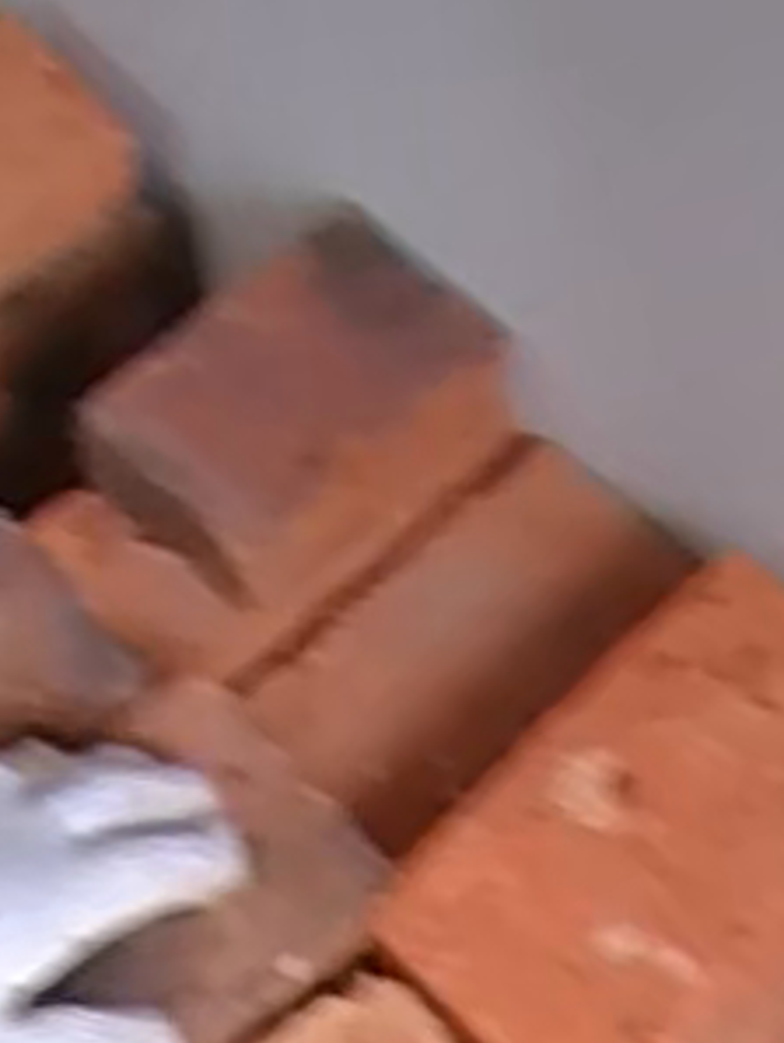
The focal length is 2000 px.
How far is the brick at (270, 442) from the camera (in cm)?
77.6
